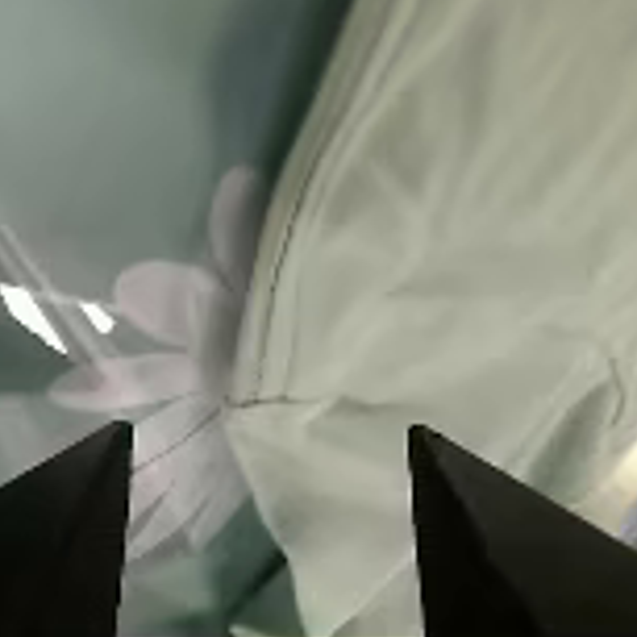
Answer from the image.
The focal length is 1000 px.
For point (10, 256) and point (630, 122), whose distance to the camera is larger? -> Seen from the camera, of point (10, 256) and point (630, 122) the further one is point (630, 122).
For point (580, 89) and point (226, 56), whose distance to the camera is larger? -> Between point (580, 89) and point (226, 56), the object deeper in the scene is point (580, 89).
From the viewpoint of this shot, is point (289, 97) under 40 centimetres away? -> Yes
